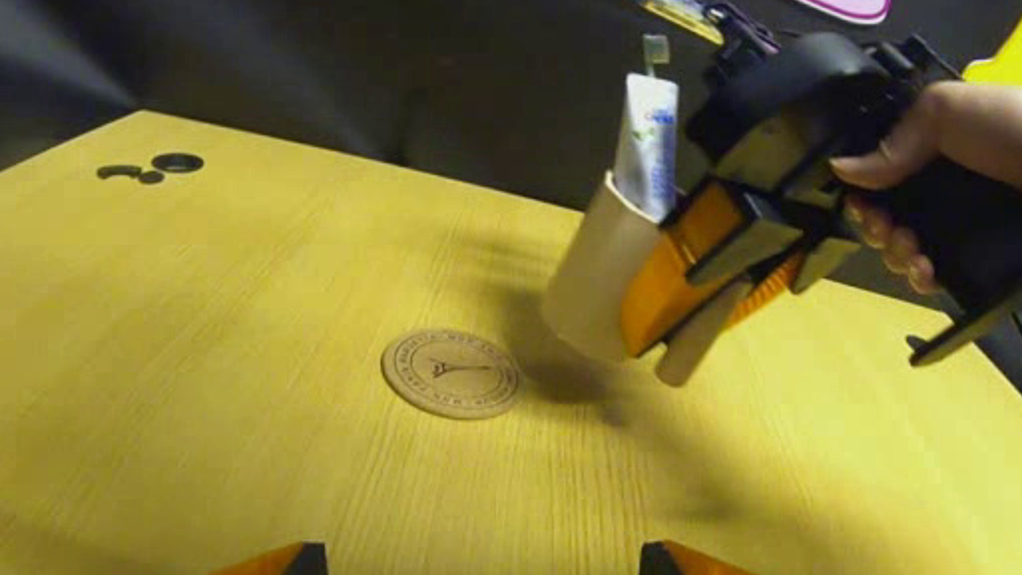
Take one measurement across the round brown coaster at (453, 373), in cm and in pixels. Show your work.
True size ≈ 8.7 cm
Edges: (380, 362), (522, 386)
Size in pixels = √((522 − 380)² + (386 − 362)²) = 144 px
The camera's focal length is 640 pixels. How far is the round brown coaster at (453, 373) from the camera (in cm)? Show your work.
Distance = focal length × true size ÷ size in pixels = 640 × 8.7 ÷ 144 = 38.7 cm
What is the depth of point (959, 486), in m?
0.369
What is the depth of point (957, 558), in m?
0.294
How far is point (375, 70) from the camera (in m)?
0.600
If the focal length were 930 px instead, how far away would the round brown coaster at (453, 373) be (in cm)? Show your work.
Distance = focal length × true size ÷ size in pixels = 930 × 8.7 ÷ 144 = 56.2 cm
